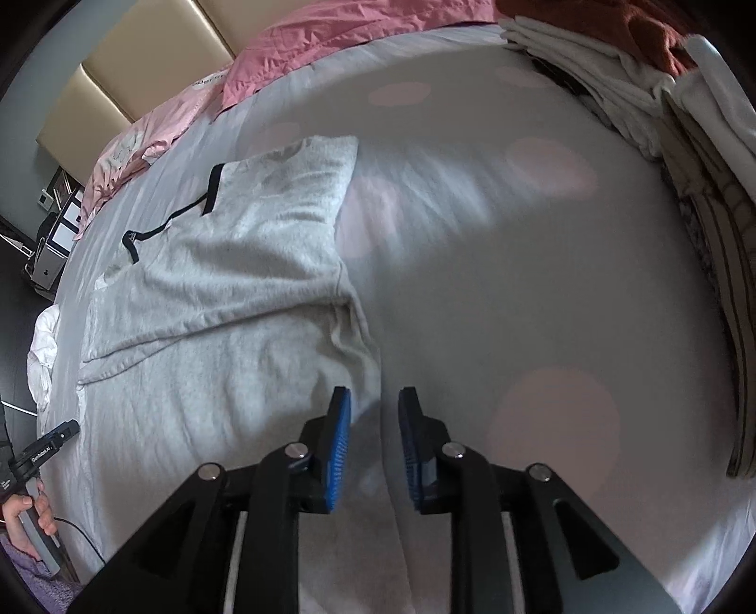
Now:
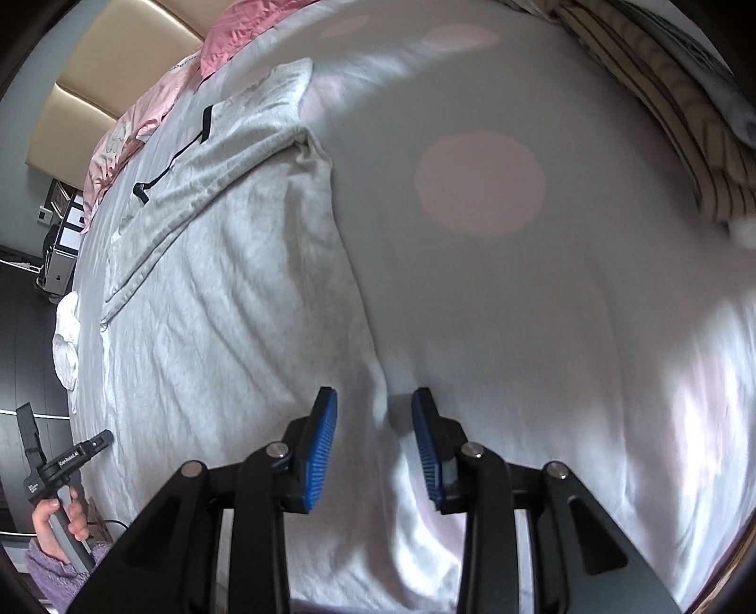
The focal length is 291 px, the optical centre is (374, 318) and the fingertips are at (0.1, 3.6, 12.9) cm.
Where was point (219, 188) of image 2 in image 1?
[220, 321]
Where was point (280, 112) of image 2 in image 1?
[312, 236]
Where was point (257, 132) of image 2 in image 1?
[277, 260]
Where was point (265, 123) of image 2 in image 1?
[290, 253]
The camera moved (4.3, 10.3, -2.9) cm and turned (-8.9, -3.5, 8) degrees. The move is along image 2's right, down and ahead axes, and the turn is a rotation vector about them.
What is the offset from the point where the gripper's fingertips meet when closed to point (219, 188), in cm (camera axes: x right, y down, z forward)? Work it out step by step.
In image 1: (220, 321)
Lens distortion: too large to triangulate
Estimated depth ≈ 21.4 cm
Right of the camera ≈ -13.9 cm
Down from the camera ≈ -11.6 cm
From the fingertips = (right, down, depth) - fingertips = (-13.9, -11.6, 21.4) - (0.1, 3.6, 12.9) = (-14.0, -15.2, 8.5) cm
Between the fingers? no
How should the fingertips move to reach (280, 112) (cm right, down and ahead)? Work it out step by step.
In image 1: (312, 236)
Lens distortion: too large to triangulate
Estimated depth ≈ 18.8 cm
Right of the camera ≈ -7.8 cm
Down from the camera ≈ -17.2 cm
From the fingertips = (right, down, depth) - fingertips = (-7.8, -17.2, 18.8) - (0.1, 3.6, 12.9) = (-7.9, -20.8, 5.9) cm
Between the fingers? no
